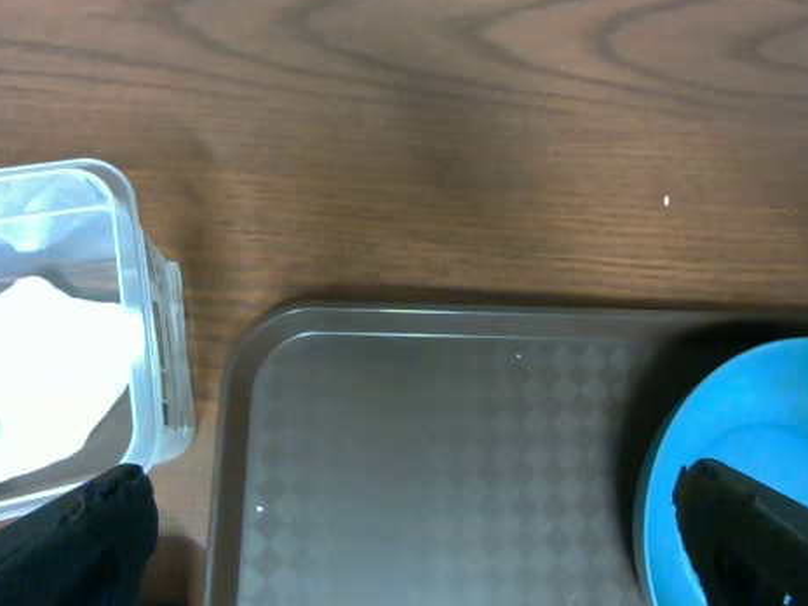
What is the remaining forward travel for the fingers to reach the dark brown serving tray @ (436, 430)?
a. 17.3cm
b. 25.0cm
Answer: a.
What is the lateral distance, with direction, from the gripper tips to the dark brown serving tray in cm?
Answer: right by 1.4cm
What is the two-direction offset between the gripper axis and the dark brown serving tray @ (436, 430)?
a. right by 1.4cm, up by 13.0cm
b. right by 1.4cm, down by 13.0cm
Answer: b.
